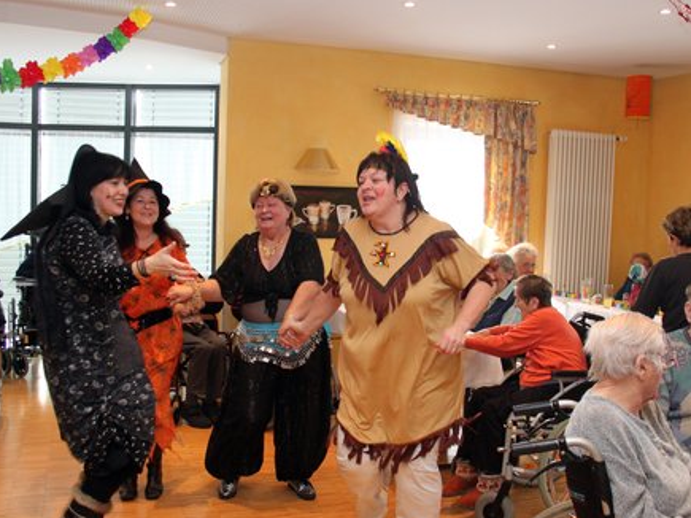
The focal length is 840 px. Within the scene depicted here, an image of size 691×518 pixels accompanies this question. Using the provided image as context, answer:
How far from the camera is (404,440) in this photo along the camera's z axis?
2.95m

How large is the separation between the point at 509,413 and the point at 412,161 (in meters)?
4.09

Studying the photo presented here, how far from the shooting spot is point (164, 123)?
946 centimetres

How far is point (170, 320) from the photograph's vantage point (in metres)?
3.84

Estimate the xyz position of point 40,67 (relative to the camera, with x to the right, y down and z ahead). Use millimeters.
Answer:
(-2313, -1452, 6463)

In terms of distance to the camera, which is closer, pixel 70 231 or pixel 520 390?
pixel 70 231

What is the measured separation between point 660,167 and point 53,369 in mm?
6935

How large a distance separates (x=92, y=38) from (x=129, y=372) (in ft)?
15.8

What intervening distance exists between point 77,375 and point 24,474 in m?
1.85

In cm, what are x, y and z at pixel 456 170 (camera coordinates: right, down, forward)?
(102, -81, 771)

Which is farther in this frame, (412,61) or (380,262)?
(412,61)

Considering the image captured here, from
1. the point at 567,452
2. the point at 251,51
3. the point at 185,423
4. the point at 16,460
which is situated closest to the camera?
the point at 567,452

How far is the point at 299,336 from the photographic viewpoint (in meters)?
3.27

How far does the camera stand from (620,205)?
8.39 meters

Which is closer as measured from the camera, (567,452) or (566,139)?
(567,452)

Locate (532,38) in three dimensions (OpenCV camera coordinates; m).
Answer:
(1.51, -1.77, 6.75)

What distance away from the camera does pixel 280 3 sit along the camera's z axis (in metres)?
5.93

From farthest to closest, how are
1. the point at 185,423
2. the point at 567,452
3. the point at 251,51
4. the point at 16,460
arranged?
the point at 251,51 → the point at 185,423 → the point at 16,460 → the point at 567,452

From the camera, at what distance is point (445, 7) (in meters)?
5.85

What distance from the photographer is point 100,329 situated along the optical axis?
287 cm

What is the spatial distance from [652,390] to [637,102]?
656 centimetres

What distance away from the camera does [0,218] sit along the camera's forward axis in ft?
30.9

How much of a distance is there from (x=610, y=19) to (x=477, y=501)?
3892mm
